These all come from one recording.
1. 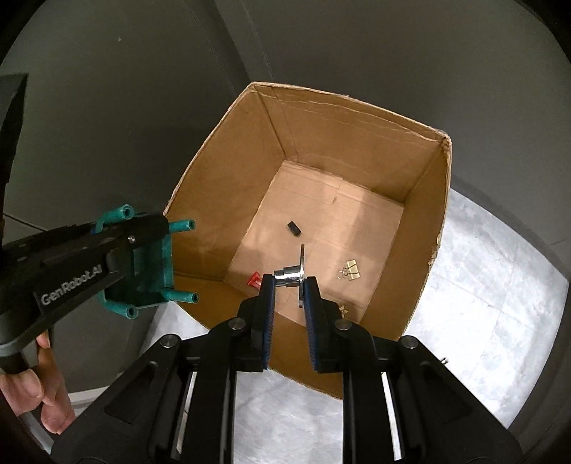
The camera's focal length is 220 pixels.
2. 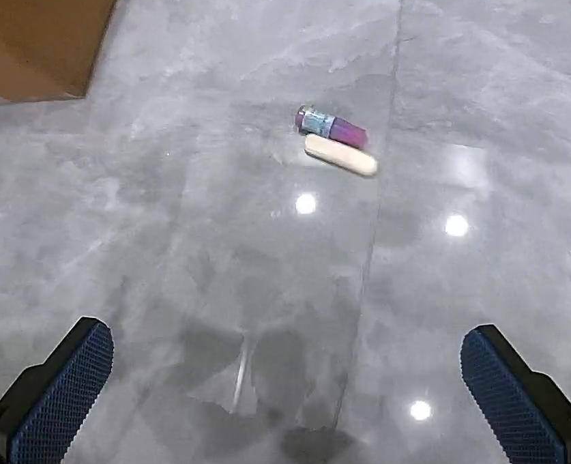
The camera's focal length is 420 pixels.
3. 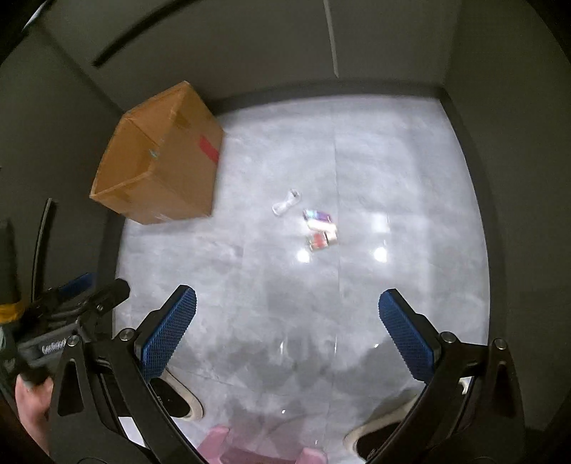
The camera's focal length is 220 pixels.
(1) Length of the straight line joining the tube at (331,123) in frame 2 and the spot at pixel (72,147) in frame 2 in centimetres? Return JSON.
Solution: {"result_cm": 21.2}
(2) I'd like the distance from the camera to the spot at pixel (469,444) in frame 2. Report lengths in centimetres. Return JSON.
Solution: {"result_cm": 27.9}
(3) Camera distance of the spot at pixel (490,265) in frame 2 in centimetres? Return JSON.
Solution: {"result_cm": 31.4}
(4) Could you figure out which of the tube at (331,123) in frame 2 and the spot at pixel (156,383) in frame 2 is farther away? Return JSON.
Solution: {"result": "tube at (331,123) in frame 2"}
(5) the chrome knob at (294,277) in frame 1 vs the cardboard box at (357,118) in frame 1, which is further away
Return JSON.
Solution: {"result": "cardboard box"}
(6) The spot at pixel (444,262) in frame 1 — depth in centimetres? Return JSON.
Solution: {"result_cm": 32.3}
